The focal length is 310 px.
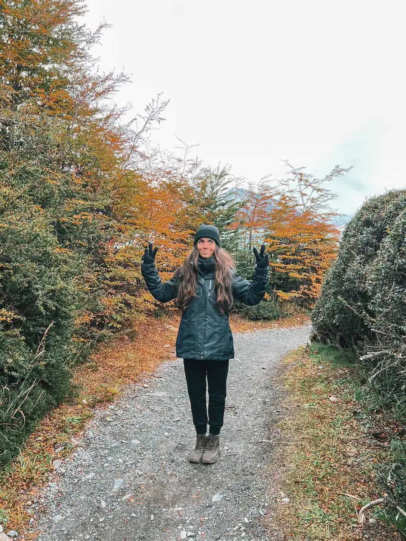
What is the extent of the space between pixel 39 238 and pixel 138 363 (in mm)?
3091

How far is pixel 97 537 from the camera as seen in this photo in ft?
7.37

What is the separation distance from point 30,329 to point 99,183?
3.59m

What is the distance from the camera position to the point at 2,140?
4.49 meters

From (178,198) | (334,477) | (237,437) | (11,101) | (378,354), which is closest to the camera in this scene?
(378,354)

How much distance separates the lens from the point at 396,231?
3146 mm

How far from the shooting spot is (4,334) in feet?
9.81

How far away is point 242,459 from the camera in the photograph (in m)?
3.09

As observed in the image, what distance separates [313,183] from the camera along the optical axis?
42.1 ft

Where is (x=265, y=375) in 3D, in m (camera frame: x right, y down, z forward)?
(1.13, 1.88, 5.57)

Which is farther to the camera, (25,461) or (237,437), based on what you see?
(237,437)

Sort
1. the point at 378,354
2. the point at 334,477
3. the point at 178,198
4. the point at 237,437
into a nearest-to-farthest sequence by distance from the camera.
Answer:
the point at 378,354, the point at 334,477, the point at 237,437, the point at 178,198

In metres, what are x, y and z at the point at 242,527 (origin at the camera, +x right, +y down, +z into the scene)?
(0.29, 1.89, 2.29)

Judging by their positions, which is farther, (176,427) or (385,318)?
(176,427)

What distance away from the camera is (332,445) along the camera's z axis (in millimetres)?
2977

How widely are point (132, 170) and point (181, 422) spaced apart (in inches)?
192

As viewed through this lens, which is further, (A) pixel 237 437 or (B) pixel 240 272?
(B) pixel 240 272

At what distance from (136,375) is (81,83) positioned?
20.4 feet

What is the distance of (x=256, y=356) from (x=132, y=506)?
4711mm

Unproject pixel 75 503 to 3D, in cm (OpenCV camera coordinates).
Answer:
(-105, 192, 257)

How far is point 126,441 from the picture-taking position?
348 centimetres

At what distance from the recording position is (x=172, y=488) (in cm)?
267

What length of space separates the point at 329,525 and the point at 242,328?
25.2 ft
